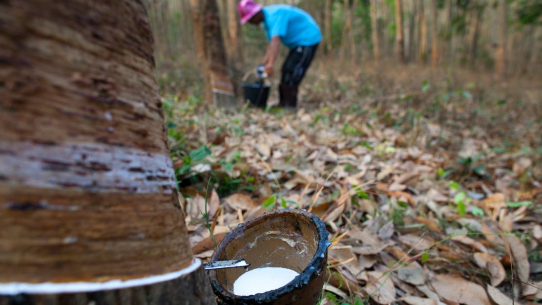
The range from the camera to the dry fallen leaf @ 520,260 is 603 mm.
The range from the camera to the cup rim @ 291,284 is 414 mm.
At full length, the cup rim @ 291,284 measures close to 140 mm.
